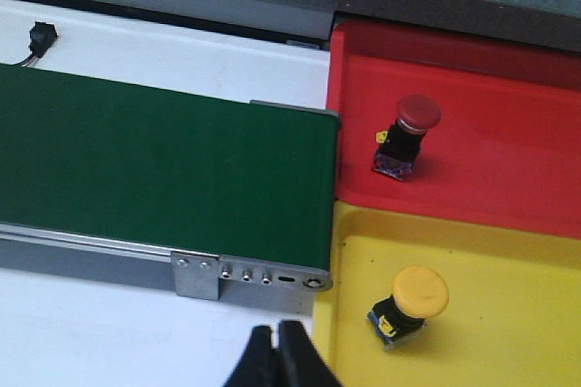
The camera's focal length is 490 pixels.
**Is advancing the gripper 20cm enough to take its fingertips past the red button at column 419, row 112? Write 1 for yes and 0 for no.**
0

**In the image, is the red button at column 419, row 112 down or up with respect to the yellow button at column 419, row 291?**
Up.

**So, is the yellow button at column 419, row 291 currently right of my fingers? Write 1 for yes and 0 for no.**
1

**is the robot hand on the right or left of the red button at column 419, row 112 in this shot?**
Left.

